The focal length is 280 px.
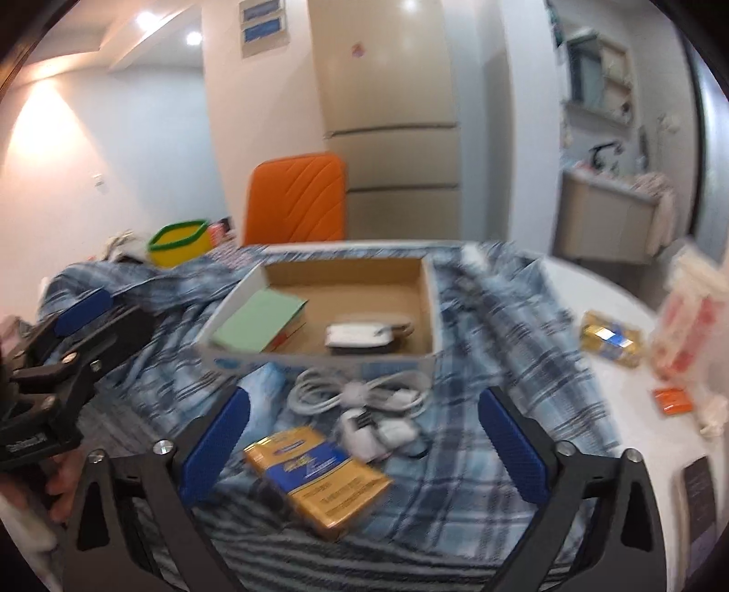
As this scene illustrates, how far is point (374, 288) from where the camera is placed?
14.83 inches

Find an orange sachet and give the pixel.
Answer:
(675,401)

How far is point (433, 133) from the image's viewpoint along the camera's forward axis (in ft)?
2.876

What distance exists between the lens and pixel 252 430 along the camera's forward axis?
0.588 ft

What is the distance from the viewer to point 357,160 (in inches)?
38.89

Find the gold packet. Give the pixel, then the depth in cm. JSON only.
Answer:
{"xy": [319, 483], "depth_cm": 14.0}

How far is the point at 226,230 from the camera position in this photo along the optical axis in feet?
8.610

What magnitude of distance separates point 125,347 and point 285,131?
1697 millimetres

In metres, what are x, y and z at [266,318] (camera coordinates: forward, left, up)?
(0.290, 0.106, -0.012)

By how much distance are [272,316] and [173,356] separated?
0.145m

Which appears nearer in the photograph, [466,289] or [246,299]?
[466,289]

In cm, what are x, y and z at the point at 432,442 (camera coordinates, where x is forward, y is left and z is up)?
(18.9, -5.1, -10.2)

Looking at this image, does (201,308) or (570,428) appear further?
(201,308)

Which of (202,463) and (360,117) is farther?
(360,117)

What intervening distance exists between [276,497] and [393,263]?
0.994 feet

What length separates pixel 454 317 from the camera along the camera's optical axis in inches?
12.02

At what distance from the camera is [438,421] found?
20.4 cm

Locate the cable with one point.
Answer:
[360,392]

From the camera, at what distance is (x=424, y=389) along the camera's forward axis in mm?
212

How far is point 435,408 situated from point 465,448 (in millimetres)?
45
